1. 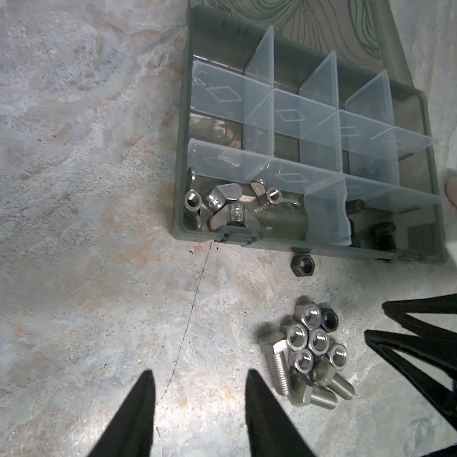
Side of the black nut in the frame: right.
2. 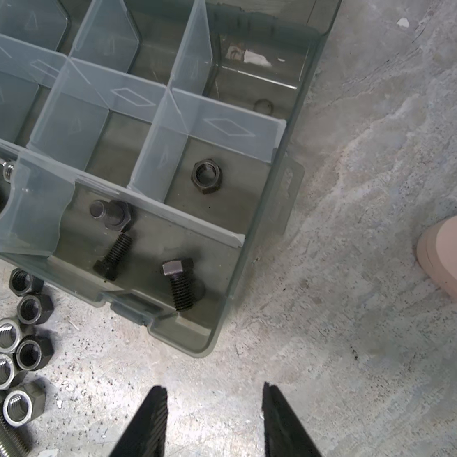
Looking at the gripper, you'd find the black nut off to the left in this shot.
